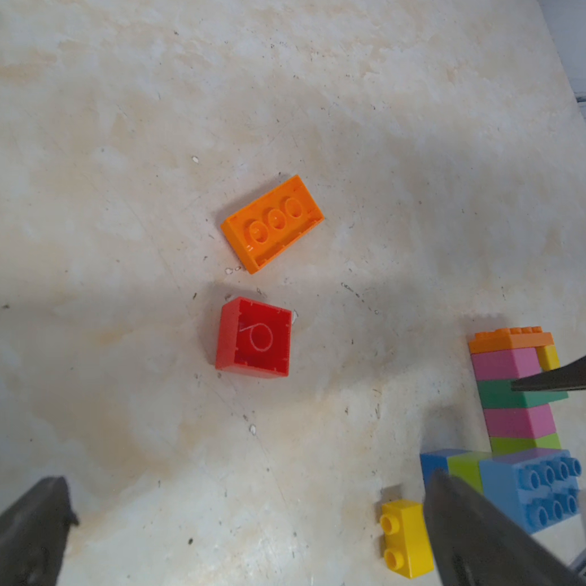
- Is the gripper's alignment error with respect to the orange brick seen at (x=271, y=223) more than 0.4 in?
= yes
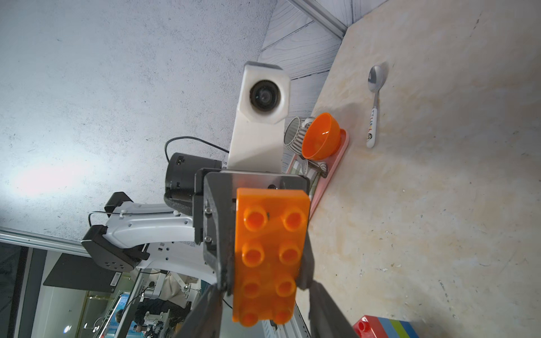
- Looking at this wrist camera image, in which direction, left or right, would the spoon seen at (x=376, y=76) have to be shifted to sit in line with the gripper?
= left
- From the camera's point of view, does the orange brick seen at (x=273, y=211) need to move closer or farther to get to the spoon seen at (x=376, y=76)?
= farther
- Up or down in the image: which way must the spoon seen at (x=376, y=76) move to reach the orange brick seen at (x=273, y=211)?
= down
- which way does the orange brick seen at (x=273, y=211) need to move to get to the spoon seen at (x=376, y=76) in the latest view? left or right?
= right
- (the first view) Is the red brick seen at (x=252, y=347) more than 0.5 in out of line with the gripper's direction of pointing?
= yes
